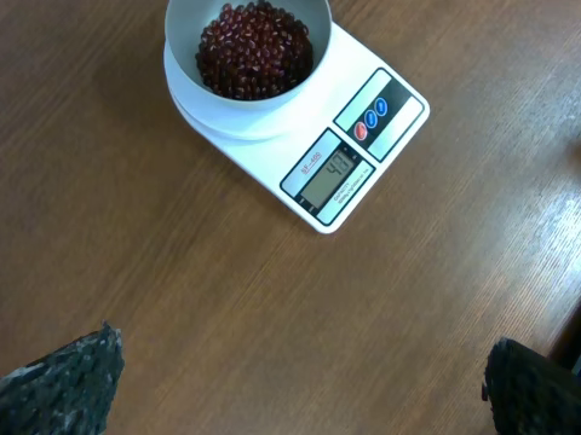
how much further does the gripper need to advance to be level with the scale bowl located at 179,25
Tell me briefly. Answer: Around 25.5 cm to go.
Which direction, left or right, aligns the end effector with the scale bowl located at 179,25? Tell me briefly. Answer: That's left.
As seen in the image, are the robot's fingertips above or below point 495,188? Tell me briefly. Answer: In the image, the robot's fingertips are below point 495,188.
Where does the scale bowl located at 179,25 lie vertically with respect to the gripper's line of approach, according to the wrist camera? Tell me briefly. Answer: Target offset 7.3 cm up.
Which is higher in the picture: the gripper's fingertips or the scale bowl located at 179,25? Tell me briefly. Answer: In the picture, the scale bowl located at 179,25 appears higher than the gripper's fingertips.
